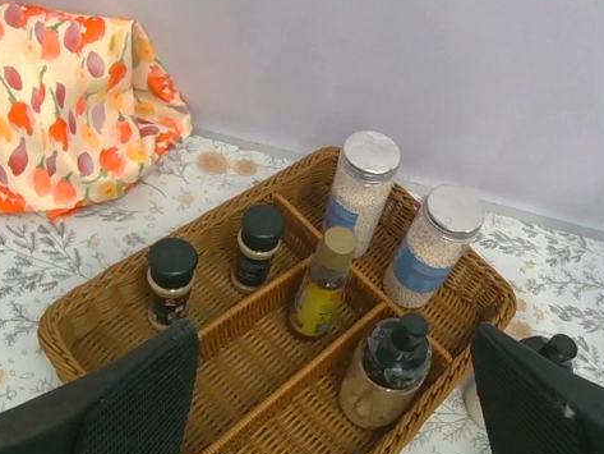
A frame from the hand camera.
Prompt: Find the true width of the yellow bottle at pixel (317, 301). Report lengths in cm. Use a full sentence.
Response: In reality, the yellow bottle at pixel (317, 301) is 3.6 centimetres wide.

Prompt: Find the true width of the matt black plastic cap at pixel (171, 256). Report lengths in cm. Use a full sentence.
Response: In reality, the matt black plastic cap at pixel (171, 256) is 3.9 centimetres wide.

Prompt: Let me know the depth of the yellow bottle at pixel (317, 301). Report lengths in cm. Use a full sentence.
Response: The range from the camera to the yellow bottle at pixel (317, 301) is 50.3 centimetres.

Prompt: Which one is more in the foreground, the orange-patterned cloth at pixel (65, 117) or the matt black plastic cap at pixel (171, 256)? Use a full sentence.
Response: Of the orange-patterned cloth at pixel (65, 117) and the matt black plastic cap at pixel (171, 256), the one in front from the camera's view is the matt black plastic cap.

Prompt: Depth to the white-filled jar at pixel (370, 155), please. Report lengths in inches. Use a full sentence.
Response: The estimated depth of the white-filled jar at pixel (370, 155) from the camera is 20.7 inches.

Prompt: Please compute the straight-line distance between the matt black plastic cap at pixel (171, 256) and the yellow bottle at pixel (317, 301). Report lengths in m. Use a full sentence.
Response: The 3D distance between the matt black plastic cap at pixel (171, 256) and the yellow bottle at pixel (317, 301) comes to 0.134 metres.

